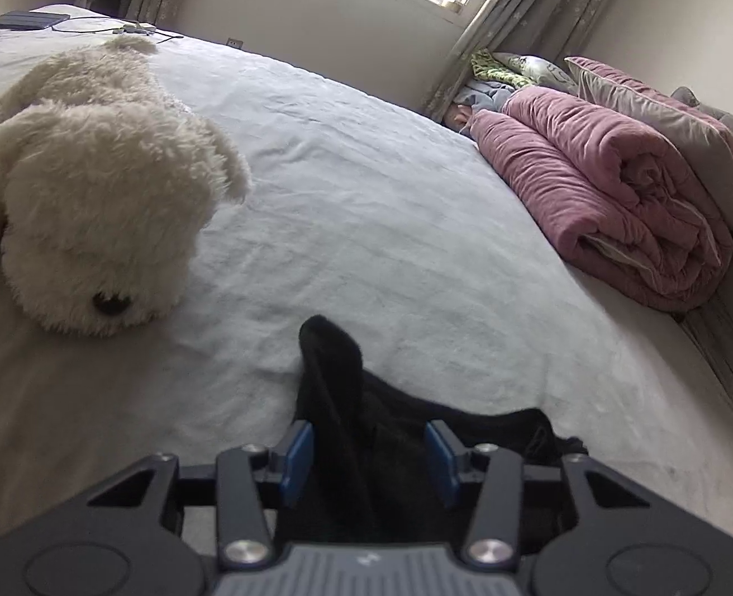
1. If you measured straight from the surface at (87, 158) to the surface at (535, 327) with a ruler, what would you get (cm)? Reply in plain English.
The surface at (87, 158) and the surface at (535, 327) sit about 41.3 cm from each other.
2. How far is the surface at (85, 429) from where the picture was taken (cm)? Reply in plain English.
The surface at (85, 429) has a depth from the camera of 15.0 cm.
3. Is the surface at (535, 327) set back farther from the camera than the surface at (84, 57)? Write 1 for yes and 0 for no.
1
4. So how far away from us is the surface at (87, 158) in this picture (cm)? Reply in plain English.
The scene depth at the surface at (87, 158) is 14.8 cm.
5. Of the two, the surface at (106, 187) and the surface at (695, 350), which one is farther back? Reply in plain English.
When the surface at (106, 187) and the surface at (695, 350) are compared by camera distance, the farther is the surface at (695, 350).
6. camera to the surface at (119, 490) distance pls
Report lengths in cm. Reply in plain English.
The distance from the camera to the surface at (119, 490) is 7.2 cm.
